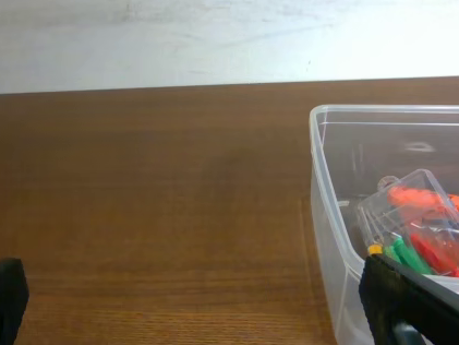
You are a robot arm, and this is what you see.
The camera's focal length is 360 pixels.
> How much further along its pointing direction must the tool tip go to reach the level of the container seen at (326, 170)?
Approximately 0.148 m
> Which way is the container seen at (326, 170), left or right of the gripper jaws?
Right
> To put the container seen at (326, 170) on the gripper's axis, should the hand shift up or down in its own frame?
Down
